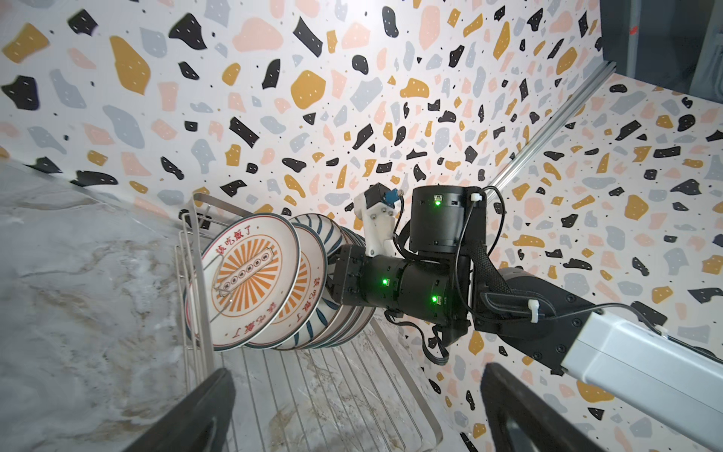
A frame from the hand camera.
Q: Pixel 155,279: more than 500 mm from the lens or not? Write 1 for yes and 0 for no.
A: 0
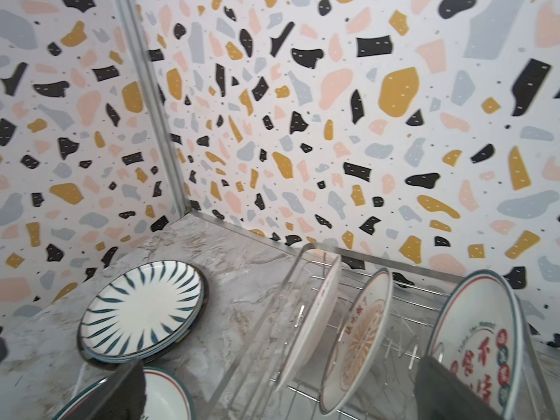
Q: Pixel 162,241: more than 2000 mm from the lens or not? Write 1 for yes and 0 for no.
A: 0
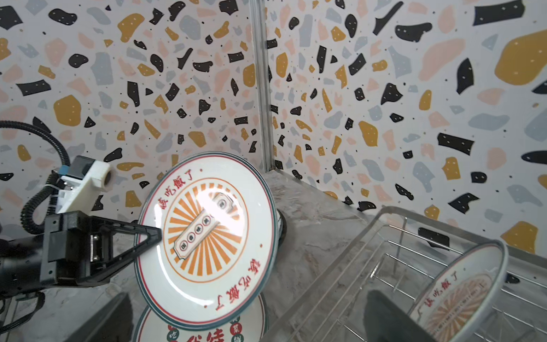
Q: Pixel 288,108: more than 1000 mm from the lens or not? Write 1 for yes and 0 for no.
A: 0
